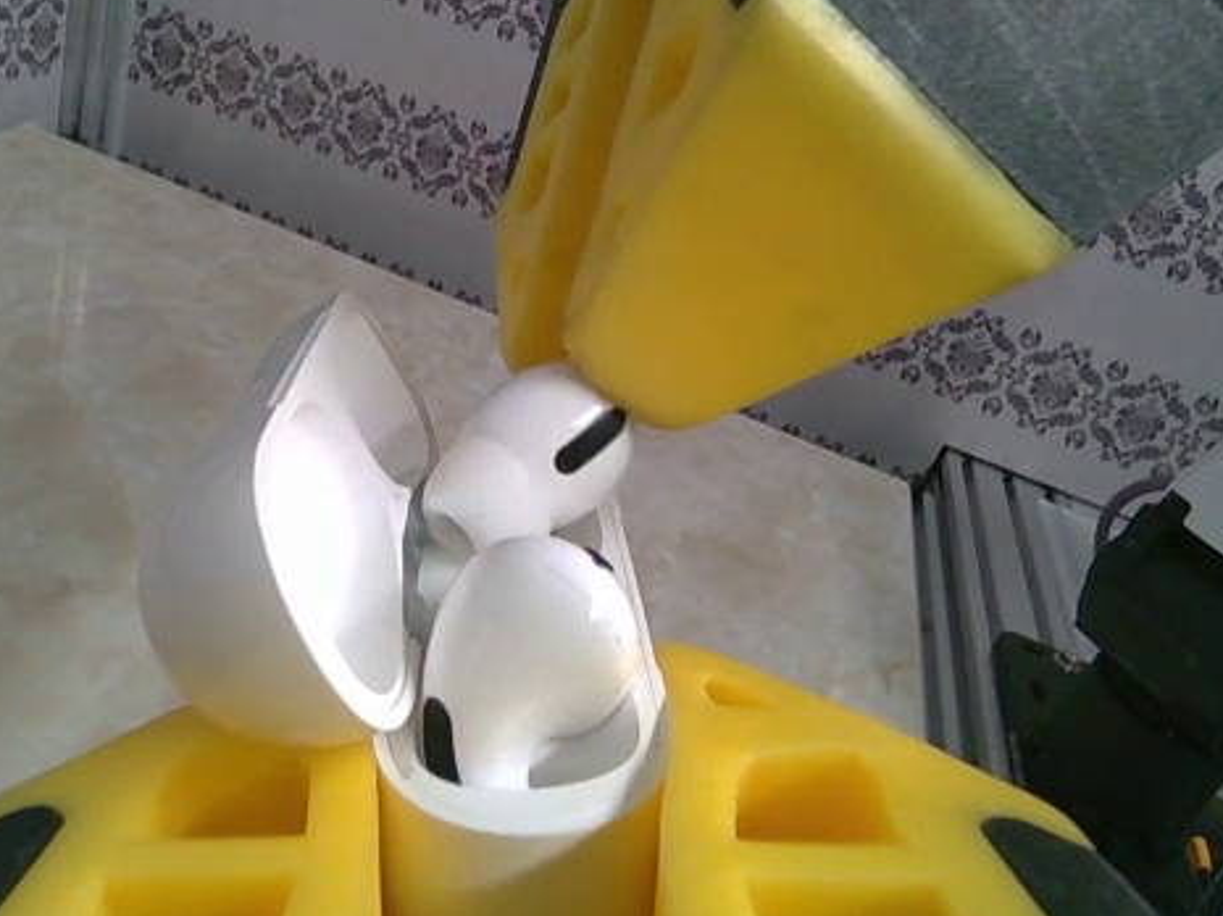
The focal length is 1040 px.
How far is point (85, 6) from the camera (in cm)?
81.5
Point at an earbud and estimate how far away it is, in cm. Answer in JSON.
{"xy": [537, 656], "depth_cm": 7.0}
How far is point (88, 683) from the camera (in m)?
0.38
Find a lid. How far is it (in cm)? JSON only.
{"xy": [274, 567], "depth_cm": 6.1}
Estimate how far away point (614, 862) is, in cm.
6.6
